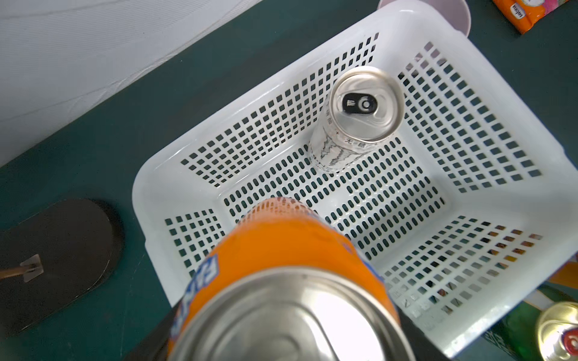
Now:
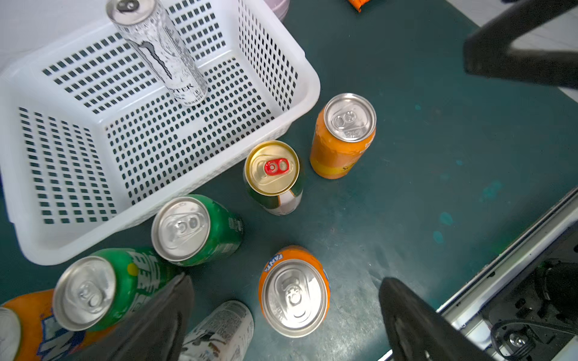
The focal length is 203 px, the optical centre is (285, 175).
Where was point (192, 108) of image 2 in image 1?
[330, 175]
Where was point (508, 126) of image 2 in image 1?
out of view
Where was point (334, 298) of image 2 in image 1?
out of view
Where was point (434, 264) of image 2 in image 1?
out of view
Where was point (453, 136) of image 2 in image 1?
out of view
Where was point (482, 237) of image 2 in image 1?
out of view
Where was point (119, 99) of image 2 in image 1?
[244, 168]
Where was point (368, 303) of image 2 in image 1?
out of view
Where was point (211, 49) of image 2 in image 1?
hidden
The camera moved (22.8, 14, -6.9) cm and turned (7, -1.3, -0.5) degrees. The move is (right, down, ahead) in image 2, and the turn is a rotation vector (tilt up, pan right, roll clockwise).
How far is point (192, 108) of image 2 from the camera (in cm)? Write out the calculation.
In image 1: (330, 175)
Lens distortion: small
Without the rotation = (330, 175) rotated by (-7, 1.3, 0.5) degrees = (335, 200)
Shift in x = 335 - 192 = 143 px
Pixels from centre = 335 - 285 = 50 px
Depth = (focal length * move right - pixels from centre * move ahead) / shift = (203 * 22.8 - 50 * (-6.9)) / 143 = (4628.4 - (-345)) / 143 = 4973.4 / 143 = 34.8 cm
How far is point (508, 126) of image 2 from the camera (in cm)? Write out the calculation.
In image 1: out of view, so can't triangulate
Depth ~ 31.6 cm
